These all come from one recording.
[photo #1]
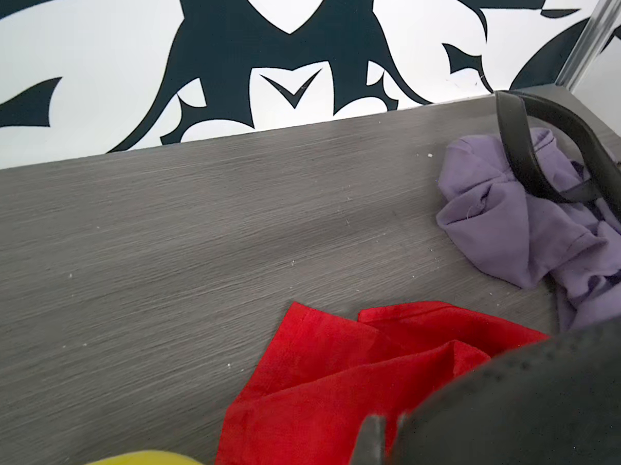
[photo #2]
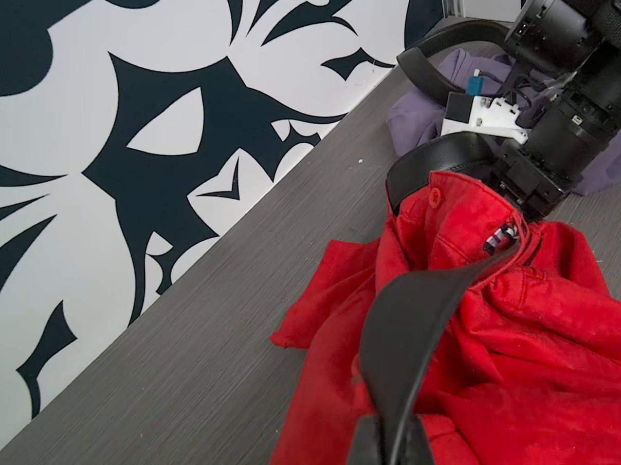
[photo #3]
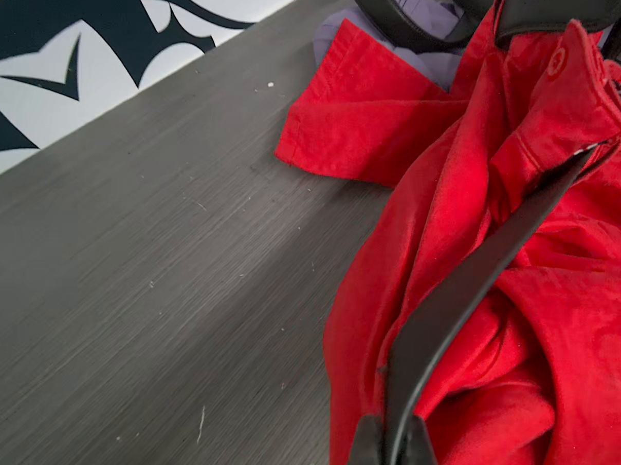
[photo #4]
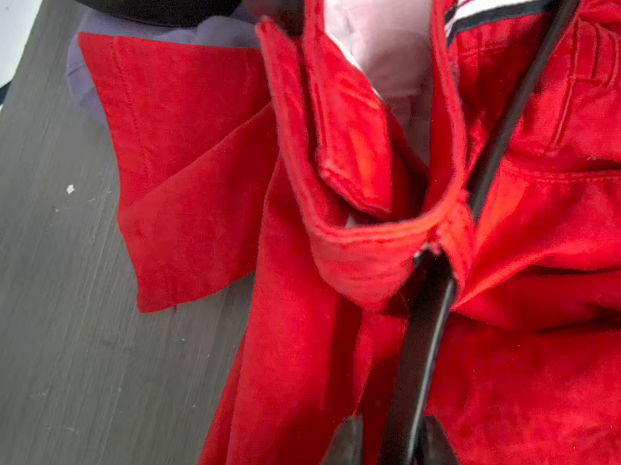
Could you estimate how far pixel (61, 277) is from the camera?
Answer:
~12.9 inches
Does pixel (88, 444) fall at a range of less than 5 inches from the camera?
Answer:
no
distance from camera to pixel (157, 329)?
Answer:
~11.2 inches
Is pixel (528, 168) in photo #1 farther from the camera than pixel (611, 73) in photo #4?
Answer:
yes
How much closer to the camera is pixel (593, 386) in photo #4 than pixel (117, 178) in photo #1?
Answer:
14.2 inches
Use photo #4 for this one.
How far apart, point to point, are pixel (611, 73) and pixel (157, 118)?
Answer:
~10.4 inches
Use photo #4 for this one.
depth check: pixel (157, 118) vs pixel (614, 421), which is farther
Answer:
pixel (157, 118)
